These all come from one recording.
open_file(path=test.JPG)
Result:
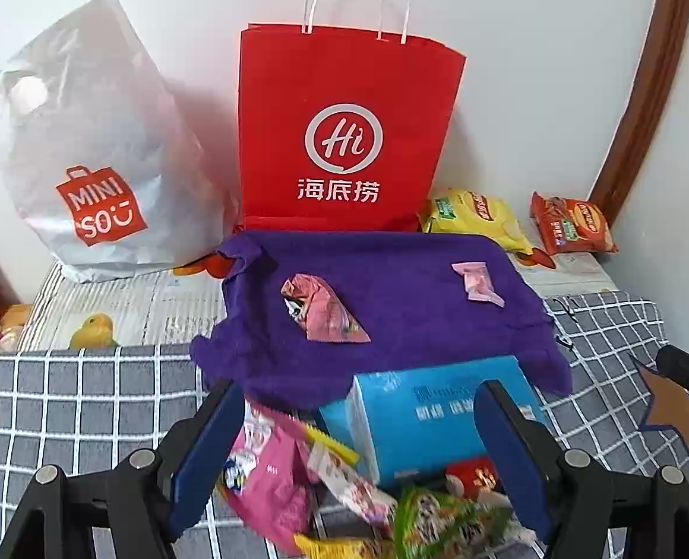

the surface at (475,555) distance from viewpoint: 8.6 inches
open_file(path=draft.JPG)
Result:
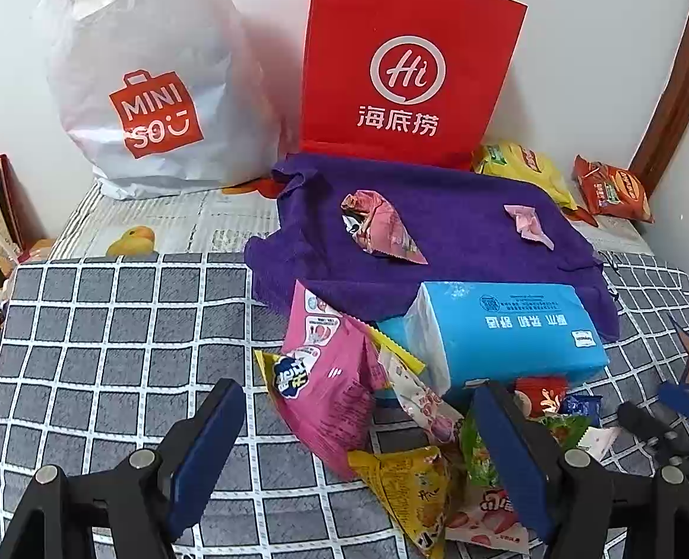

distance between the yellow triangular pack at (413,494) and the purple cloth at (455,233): 11.7 inches
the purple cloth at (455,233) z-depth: 15.8 inches
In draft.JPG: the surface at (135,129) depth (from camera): 12.6 inches
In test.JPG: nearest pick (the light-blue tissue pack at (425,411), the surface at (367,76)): the light-blue tissue pack at (425,411)
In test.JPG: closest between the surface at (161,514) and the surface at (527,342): the surface at (161,514)
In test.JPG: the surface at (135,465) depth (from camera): 2.6 inches
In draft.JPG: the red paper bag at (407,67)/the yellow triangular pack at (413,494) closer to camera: the yellow triangular pack
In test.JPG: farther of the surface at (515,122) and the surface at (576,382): the surface at (515,122)
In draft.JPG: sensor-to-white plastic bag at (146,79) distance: 11.0 inches
